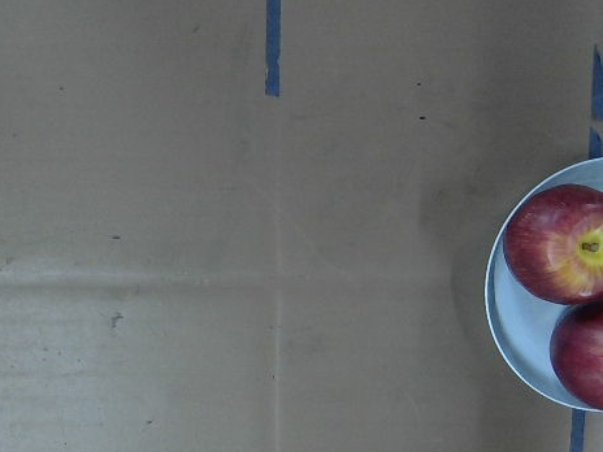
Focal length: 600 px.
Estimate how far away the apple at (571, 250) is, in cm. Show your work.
Physical size ~ 7.6 cm
Endpoints: (571, 185), (571, 303)
Apparent size = 303 - 185 = 118 px
Depth = focal length * physical size / apparent size = 600 * 7.6 / 118 = 38.6 cm
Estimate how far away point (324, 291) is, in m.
0.448
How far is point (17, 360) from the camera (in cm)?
45.1
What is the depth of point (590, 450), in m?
0.462
